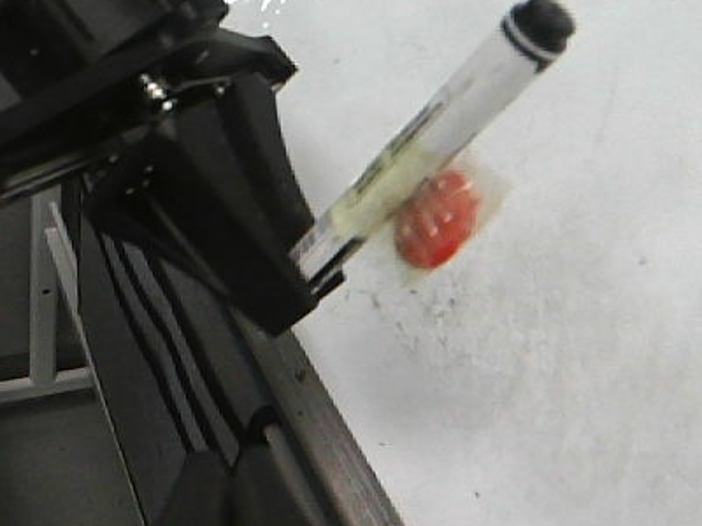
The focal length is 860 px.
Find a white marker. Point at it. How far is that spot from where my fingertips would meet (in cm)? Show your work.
Where the fingertips would meet: at (236, 511), depth ≈ 11.7 cm
White marker: at (436, 121), depth ≈ 21.1 cm
Ahead = object depth - fingertip depth = 21.1 - 11.7 = 9.4 cm
Right of the fingertips ≈ 5.0 cm
Down from the fingertips ≈ -7.0 cm
Distance = √(ahead² + right² + down²) = √(9.4² + 5.0² + (-7.0)²) = 12.7 cm
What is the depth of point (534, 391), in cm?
29.7
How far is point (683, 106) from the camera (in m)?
0.299
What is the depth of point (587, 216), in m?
0.308
